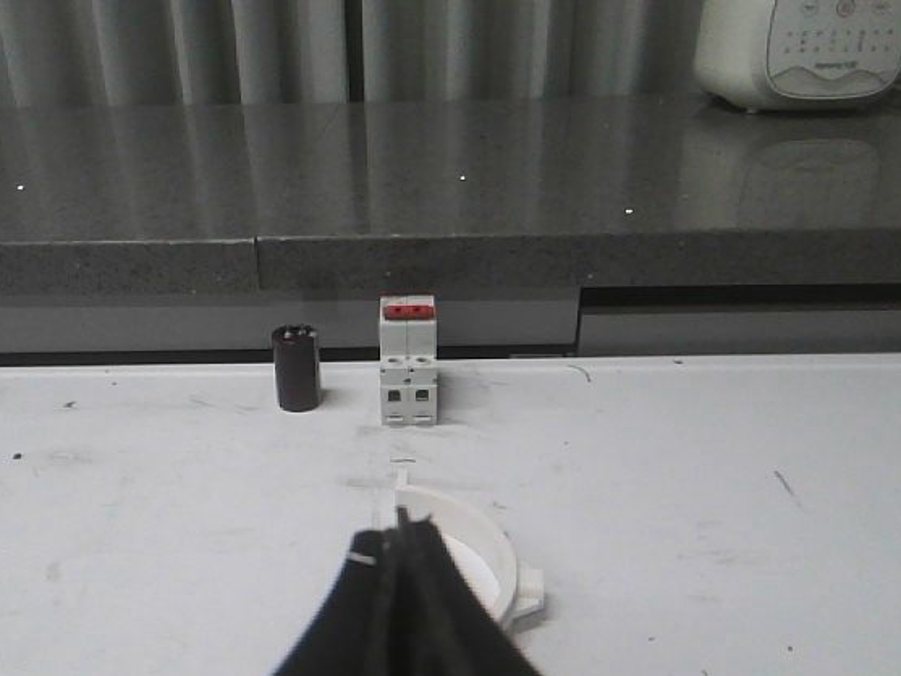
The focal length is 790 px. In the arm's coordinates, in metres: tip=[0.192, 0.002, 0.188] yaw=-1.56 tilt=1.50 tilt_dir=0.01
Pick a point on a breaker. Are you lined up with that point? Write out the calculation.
Breaker: pixel (406, 316)
Spot straight below the gripper: below the image
Error right in the image ≈ 0.002 m
Error up in the image ≈ 0.364 m
Image right, in the arm's axes = (cos(yaw), sin(yaw)) = (cos(-1.56), sin(-1.56)) = (0.011, -1.000)
Image up, in the arm's axes = (-sin(yaw), cos(yaw)) = (1.000, 0.011)
Move = error right × image right + error up × image up = 0.002 × (0.011, -1.000) + 0.364 × (1.000, 0.011) = (0.364, 0.002) m
Goal = tip + move = (0.192, 0.002) + (0.364, 0.002) = (0.556, 0.004) m
Length of the move = √(0.364² + 0.002²) = 0.364 m
Lined up (within 0.02 m)? 0.364 ≥ 0.02, so no
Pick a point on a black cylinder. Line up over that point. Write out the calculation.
Black cylinder: pixel (295, 343)
Spot straight below the gripper: below the image
Error right in the image ≈ -0.069 m
Error up in the image ≈ 0.371 m
Image right, in the arm's axes = (cos(yaw), sin(yaw)) = (cos(-1.56), sin(-1.56)) = (0.011, -1.000)
Image up, in the arm's axes = (-sin(yaw), cos(yaw)) = (1.000, 0.011)
Move = error right × image right + error up × image up = -0.069 × (0.011, -1.000) + 0.371 × (1.000, 0.011) = (0.370, 0.073) m
Goal = tip + move = (0.192, 0.002) + (0.370, 0.073) = (0.562, 0.075) m
Length of the move = √(0.370² + 0.073²) = 0.377 m
Lined up before moving (within 0.02 m)? 0.377 ≥ 0.02, so no
